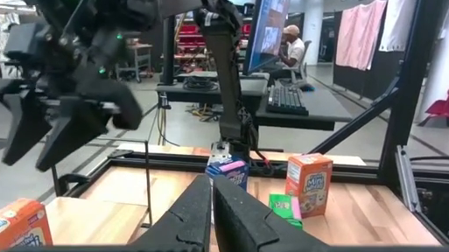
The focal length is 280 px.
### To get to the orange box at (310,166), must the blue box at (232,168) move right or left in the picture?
right

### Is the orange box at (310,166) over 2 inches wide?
yes

